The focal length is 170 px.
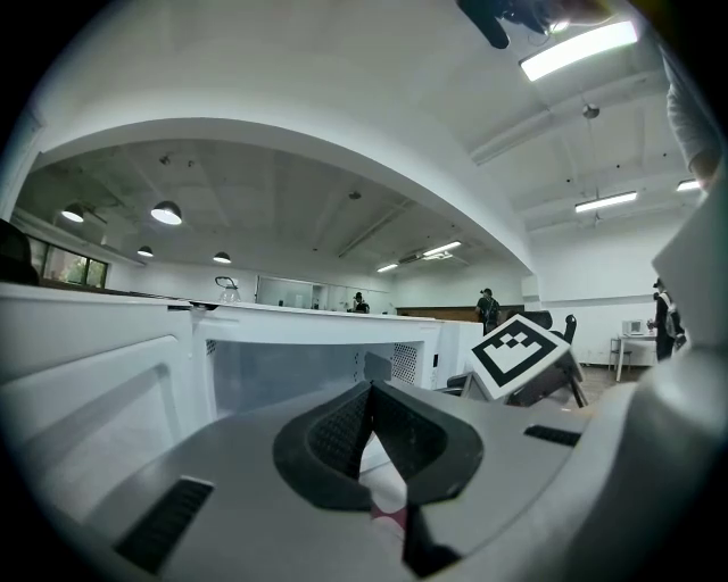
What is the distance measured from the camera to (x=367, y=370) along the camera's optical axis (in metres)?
0.39

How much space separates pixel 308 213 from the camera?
347.7cm

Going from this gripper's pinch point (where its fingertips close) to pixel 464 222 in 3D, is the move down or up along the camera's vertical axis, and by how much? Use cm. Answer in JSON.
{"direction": "up", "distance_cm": 88.4}

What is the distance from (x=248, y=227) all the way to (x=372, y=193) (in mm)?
3390

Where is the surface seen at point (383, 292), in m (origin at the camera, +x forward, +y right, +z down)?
(5.603, 0.571, -0.031)

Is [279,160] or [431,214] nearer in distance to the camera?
[279,160]

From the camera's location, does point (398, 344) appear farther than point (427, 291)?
No

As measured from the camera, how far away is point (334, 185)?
271.7cm

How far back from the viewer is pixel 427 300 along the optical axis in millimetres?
5248

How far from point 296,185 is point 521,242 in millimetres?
4431

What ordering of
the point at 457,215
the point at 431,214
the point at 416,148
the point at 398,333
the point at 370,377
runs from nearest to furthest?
the point at 398,333, the point at 370,377, the point at 416,148, the point at 457,215, the point at 431,214

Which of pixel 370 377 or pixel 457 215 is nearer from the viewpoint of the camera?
pixel 370 377

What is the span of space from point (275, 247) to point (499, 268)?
20.506 feet

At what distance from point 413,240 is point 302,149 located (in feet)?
12.56

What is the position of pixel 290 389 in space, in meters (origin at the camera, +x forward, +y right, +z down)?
(0.369, -0.185, 0.234)

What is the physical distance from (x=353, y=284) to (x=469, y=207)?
413.6cm

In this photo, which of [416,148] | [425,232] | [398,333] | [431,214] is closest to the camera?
[398,333]

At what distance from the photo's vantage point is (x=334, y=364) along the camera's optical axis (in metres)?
0.44

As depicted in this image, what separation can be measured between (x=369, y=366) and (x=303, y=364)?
16.6 cm

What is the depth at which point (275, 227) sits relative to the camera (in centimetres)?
399.3

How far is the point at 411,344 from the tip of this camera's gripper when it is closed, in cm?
18.6

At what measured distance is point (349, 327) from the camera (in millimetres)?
190

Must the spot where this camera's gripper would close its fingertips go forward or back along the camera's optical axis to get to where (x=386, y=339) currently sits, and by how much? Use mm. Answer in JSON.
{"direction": "forward", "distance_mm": 106}

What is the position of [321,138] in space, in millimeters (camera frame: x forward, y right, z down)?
(918, -309, -1068)

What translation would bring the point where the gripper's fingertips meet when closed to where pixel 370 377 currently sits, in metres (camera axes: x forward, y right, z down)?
(0.265, 0.001, 0.143)

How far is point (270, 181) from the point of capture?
249.9 cm

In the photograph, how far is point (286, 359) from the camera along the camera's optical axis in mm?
379
